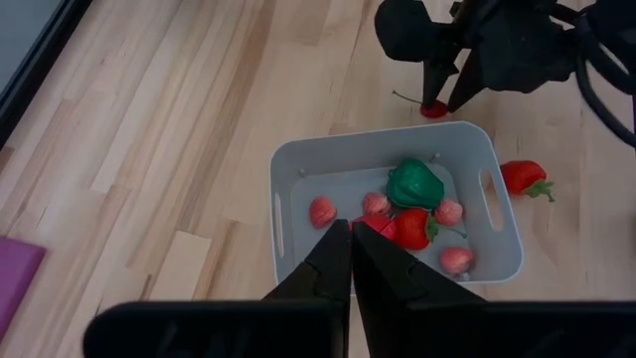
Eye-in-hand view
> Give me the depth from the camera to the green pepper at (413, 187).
30.9 centimetres.
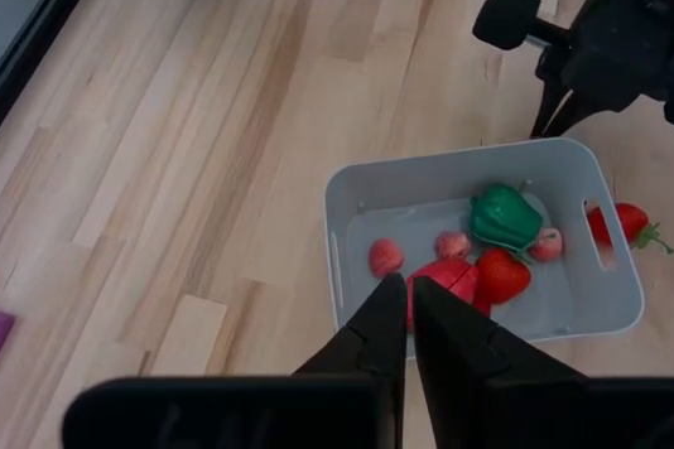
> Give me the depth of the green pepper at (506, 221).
31.8 centimetres.
